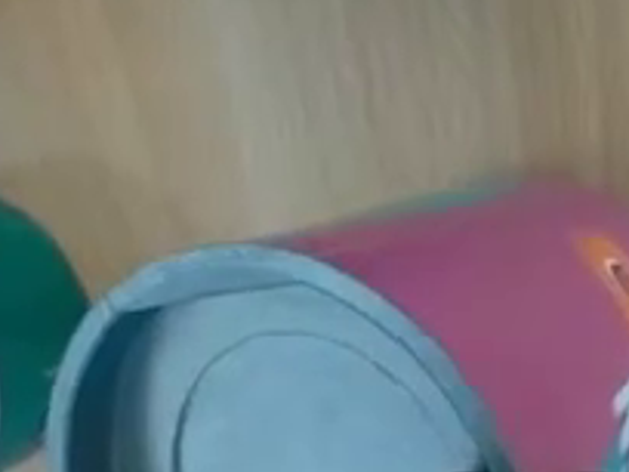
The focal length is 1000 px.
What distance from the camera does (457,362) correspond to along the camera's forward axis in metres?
0.10

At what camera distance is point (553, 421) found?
0.10 metres

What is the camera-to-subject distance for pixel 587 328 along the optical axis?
122 mm

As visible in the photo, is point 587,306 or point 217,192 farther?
point 217,192

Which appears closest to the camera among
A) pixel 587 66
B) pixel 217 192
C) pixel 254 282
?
pixel 254 282

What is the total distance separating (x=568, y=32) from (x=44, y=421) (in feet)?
0.43

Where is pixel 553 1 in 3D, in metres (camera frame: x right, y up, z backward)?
(0.042, 0.041, -0.174)

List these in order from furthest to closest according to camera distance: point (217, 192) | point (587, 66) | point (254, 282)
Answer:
point (217, 192), point (587, 66), point (254, 282)

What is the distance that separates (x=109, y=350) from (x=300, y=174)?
8.6cm

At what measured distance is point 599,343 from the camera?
123 millimetres

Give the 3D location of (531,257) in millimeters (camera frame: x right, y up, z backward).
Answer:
(28, -3, -126)

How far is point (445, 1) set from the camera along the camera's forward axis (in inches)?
7.18

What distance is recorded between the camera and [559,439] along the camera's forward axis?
0.340ft

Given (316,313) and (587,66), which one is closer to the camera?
(316,313)

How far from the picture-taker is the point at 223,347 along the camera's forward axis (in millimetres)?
120

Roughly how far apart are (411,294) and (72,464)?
4.9 centimetres

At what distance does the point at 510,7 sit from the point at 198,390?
9.4 cm

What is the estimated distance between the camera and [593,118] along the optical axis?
17.4 centimetres

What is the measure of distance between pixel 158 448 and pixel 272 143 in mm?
87

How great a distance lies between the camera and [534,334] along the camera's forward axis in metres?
0.11

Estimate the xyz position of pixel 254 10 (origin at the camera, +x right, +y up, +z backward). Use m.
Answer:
(-0.010, 0.042, -0.197)

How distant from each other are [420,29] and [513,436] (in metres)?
0.10

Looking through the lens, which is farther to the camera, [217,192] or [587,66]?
[217,192]
